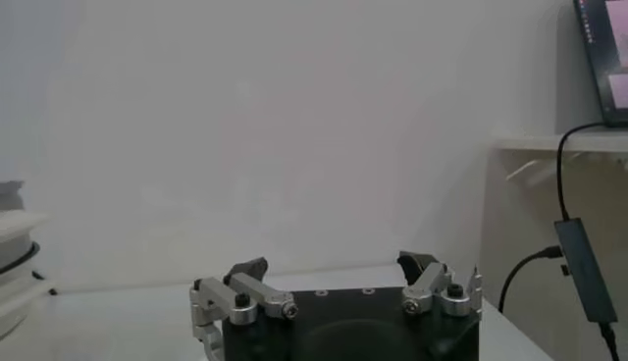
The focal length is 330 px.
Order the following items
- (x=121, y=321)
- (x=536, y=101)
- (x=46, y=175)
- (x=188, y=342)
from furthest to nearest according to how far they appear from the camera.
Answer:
(x=536, y=101) > (x=46, y=175) > (x=121, y=321) > (x=188, y=342)

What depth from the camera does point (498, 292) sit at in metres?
0.69

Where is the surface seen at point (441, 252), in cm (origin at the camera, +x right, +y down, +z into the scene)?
(25.3, 14.0, 66.5)

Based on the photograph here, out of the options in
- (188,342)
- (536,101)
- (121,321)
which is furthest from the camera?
(536,101)

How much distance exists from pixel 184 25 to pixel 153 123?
174 mm

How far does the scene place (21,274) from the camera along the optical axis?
0.29 m

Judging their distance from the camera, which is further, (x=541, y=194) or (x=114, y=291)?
(x=541, y=194)

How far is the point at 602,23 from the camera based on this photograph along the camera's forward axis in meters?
0.59

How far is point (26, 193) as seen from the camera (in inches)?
21.95

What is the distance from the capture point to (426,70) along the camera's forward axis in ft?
1.98

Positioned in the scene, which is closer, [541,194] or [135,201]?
[135,201]

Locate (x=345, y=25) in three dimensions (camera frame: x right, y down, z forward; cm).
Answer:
(5.0, -28.1, 57.5)

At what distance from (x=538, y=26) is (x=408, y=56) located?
0.26 metres

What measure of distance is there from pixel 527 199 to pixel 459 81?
28.1 cm

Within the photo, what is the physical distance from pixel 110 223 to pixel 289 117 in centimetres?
37.8

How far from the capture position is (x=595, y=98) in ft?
2.14

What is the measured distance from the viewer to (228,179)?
595mm

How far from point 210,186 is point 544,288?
0.71m

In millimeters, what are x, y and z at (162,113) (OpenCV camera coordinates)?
(-271, -124, 566)

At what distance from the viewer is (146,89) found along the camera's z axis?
1.828 feet

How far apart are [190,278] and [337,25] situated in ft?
1.76

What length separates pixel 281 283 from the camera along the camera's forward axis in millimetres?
582

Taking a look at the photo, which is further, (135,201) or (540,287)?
(540,287)
